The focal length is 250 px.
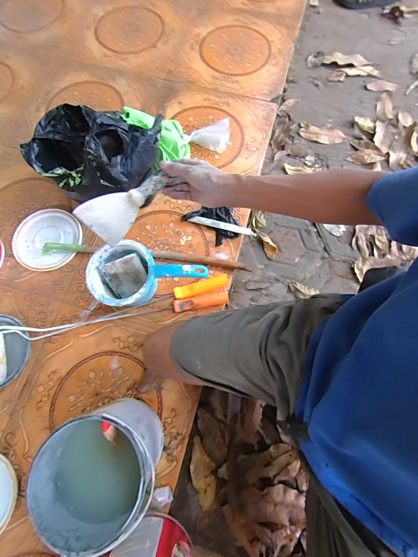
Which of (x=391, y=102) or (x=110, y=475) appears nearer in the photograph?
(x=110, y=475)

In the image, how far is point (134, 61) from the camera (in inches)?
35.34

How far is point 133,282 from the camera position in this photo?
0.611m

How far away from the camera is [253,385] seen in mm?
442

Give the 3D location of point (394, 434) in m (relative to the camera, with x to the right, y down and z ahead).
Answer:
(0.181, 0.152, 0.246)

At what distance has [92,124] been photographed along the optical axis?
536 millimetres

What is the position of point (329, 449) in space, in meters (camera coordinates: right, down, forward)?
(0.145, 0.206, 0.304)

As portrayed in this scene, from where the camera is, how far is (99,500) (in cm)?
46.4

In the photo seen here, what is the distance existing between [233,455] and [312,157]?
865 mm

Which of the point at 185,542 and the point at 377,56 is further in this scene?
the point at 377,56

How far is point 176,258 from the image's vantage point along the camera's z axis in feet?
2.213

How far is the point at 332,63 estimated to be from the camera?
90.0 centimetres

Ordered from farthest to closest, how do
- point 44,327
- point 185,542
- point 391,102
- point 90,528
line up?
point 391,102, point 44,327, point 185,542, point 90,528

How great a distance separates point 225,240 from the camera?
2.276ft

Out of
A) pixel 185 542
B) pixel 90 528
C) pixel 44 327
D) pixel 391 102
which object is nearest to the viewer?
pixel 90 528

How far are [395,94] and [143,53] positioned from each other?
897 mm

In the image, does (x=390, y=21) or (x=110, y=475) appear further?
(x=390, y=21)

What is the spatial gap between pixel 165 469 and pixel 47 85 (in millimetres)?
1213

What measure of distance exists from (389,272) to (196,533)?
0.646m

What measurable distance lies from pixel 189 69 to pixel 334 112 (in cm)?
51.5

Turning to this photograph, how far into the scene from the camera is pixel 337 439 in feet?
0.976

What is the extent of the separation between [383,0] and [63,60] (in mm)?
1245

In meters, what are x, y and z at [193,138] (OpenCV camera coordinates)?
(-0.046, -0.419, 0.753)
